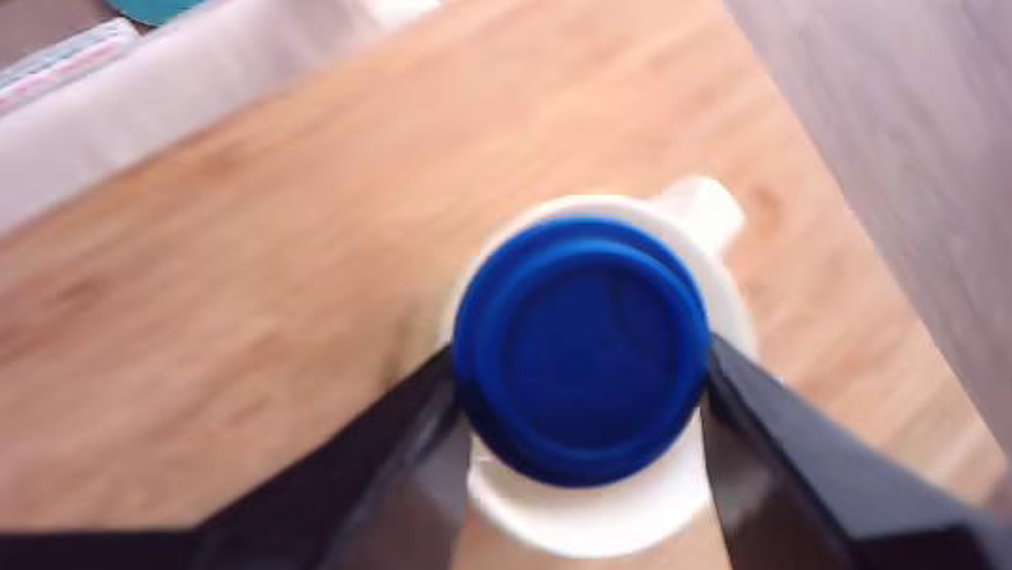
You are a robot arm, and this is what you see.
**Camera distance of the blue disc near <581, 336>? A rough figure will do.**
I'd estimate 12 cm.

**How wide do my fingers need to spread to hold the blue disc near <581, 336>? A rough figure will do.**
Roughly 3 cm.

